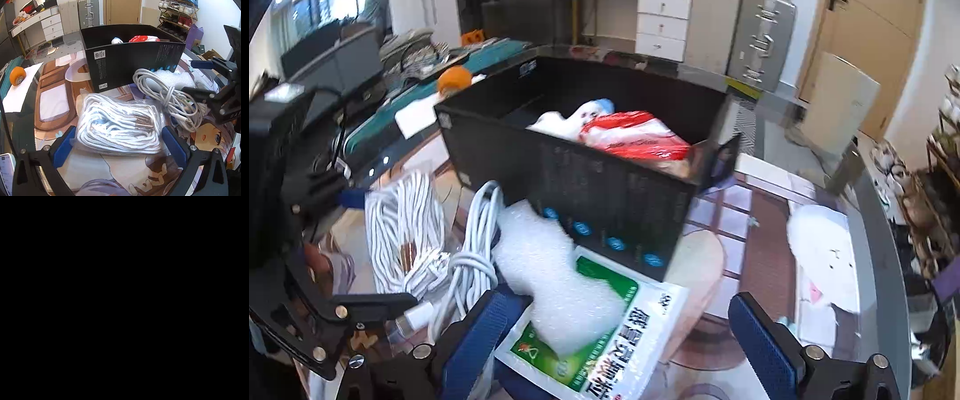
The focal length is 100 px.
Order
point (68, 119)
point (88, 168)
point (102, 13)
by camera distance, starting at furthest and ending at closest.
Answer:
point (102, 13)
point (68, 119)
point (88, 168)

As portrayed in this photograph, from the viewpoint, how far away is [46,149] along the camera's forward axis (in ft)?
0.189

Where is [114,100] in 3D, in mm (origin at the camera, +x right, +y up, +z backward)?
(-7, -3, -110)

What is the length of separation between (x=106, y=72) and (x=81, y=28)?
5.826 feet

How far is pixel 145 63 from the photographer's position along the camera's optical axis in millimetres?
141

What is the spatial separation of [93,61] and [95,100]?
4.5cm

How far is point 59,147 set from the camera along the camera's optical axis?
64 mm

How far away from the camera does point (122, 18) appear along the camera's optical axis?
180.6 cm

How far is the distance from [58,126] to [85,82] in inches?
3.41

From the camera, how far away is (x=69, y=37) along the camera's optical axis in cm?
133.8

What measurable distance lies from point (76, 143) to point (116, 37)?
8.77 inches

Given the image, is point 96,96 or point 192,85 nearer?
point 96,96

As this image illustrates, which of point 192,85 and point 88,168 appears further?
point 192,85

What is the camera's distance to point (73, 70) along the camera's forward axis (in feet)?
0.605

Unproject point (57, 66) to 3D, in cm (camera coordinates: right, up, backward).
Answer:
(-15.3, 7.7, -19.6)

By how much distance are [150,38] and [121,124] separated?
0.174m

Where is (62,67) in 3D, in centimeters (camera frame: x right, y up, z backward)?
(-13.1, 6.9, -19.2)

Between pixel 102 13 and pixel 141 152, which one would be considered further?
pixel 102 13

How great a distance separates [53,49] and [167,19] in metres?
1.908

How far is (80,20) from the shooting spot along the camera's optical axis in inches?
46.51

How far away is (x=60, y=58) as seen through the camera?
0.218 metres

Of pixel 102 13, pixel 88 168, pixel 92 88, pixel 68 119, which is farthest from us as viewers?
pixel 102 13

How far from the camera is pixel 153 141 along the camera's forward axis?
0.315ft
